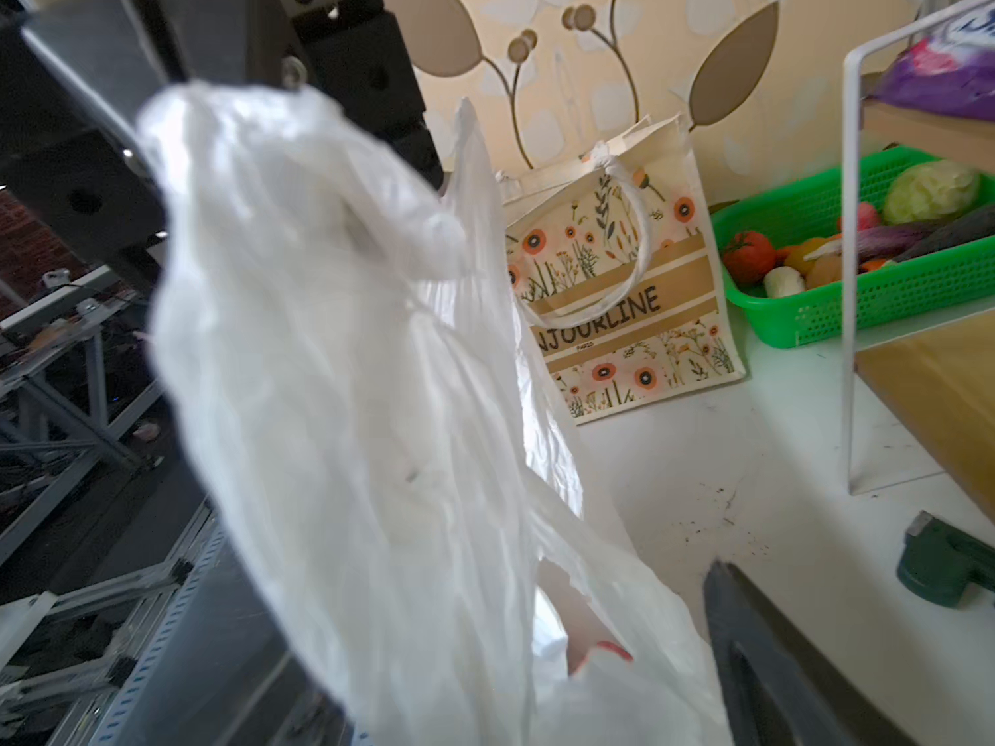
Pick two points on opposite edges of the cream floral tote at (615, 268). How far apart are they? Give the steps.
True size: about 30.1 cm
Opposite edges: (585, 159), (653, 401)
Apparent size = sqrt((653 - 585)^2 + (401 - 159)^2) = 251 px
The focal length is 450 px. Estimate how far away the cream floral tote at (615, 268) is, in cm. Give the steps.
Distance from the camera = focal length * true size / apparent size = 450 * 30.1 / 251 = 54.0 cm
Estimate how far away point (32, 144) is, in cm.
10.1
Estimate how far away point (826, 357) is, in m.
0.541
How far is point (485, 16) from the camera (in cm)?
56.6
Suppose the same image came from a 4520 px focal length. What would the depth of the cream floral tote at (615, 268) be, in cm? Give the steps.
Distance from the camera = focal length * true size / apparent size = 4520 * 30.1 / 251 = 542.0 cm
